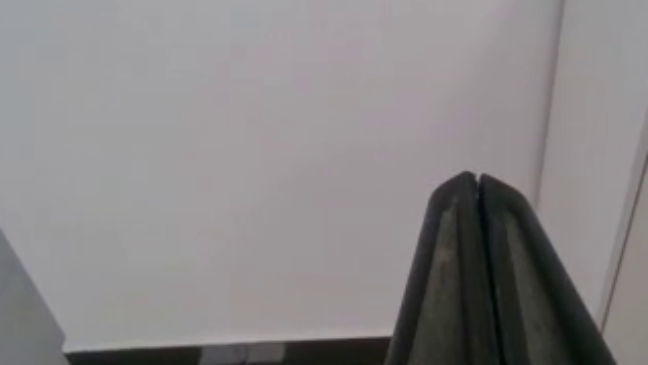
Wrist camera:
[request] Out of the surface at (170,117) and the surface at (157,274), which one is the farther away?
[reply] surface at (157,274)
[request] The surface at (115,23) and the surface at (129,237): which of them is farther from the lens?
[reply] surface at (129,237)
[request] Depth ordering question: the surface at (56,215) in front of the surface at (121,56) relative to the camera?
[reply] No.
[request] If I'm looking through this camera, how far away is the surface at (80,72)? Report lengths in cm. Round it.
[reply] 88
